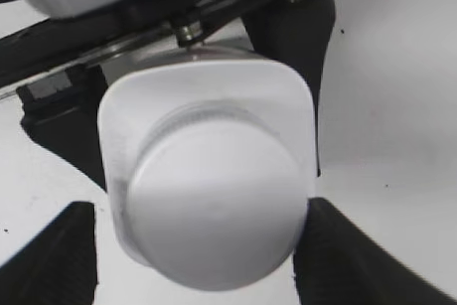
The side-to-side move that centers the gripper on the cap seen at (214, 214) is 0.3 cm to the right.
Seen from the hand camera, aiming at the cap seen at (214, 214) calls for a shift up.
